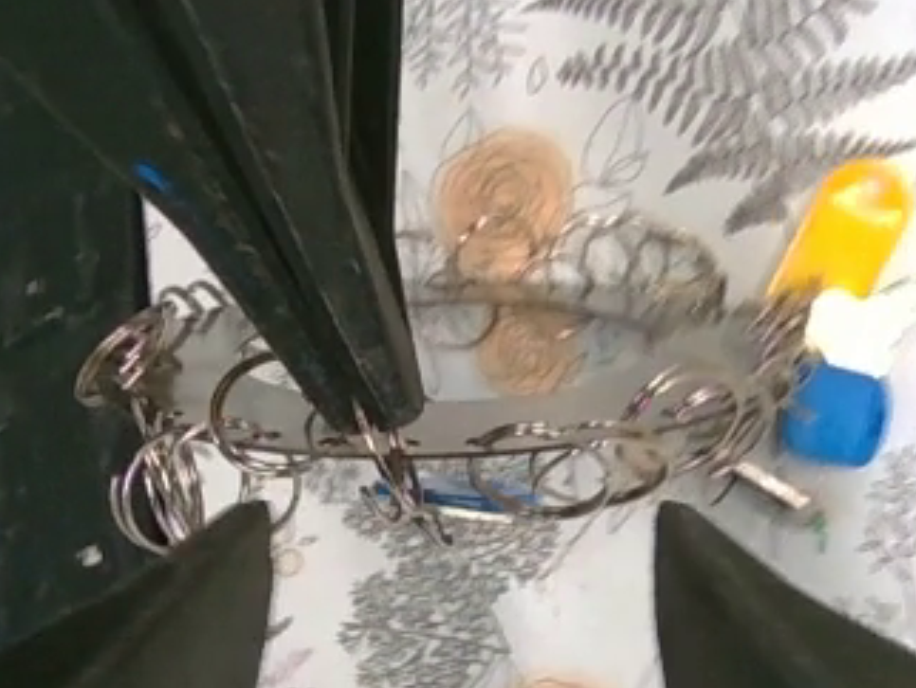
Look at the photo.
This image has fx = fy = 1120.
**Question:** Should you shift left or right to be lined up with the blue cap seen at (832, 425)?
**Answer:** right

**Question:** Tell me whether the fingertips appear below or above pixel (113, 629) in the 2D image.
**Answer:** above

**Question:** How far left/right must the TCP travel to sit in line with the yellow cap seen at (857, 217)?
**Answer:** right by 9.3 cm

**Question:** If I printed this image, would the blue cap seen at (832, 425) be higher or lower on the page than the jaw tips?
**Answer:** higher

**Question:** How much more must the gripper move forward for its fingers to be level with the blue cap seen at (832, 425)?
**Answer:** about 7.7 cm

